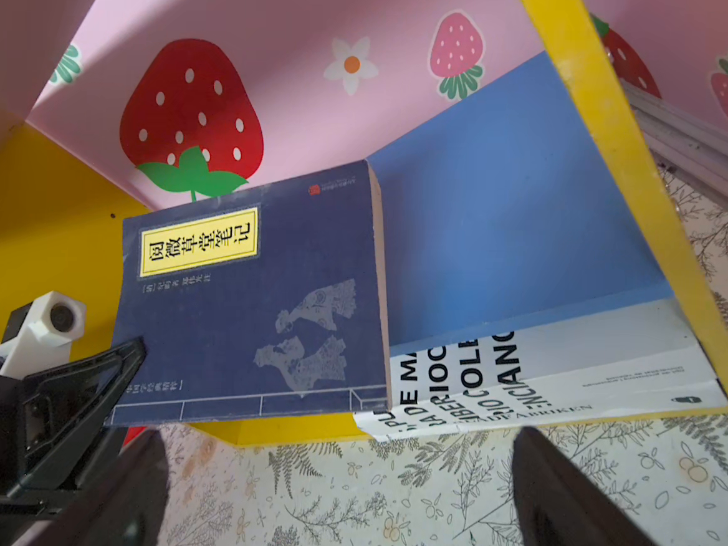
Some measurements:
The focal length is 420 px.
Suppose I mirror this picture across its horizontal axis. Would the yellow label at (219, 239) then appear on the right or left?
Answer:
Left.
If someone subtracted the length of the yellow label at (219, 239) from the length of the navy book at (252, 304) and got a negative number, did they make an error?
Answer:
Yes.
